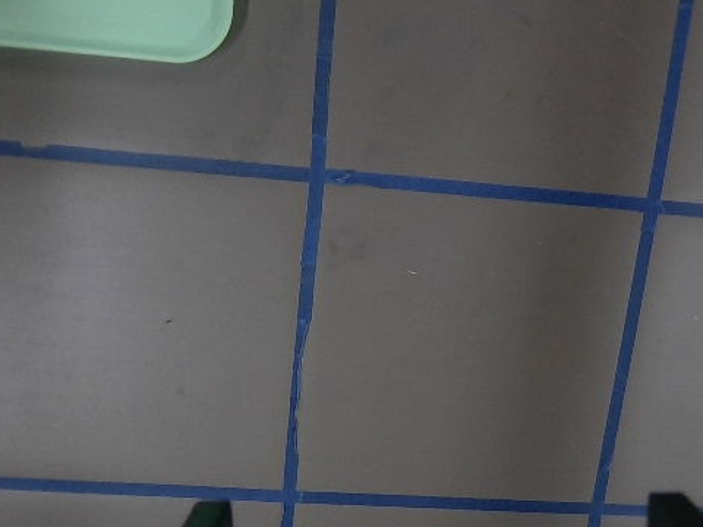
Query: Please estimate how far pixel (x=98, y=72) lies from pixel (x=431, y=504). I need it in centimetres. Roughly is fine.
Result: 38 centimeters
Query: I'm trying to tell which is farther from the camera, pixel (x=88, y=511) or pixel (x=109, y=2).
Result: Pixel (x=88, y=511)
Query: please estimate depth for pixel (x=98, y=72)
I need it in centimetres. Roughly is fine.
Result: 44 centimeters
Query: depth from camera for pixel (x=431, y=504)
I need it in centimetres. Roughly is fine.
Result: 51 centimeters
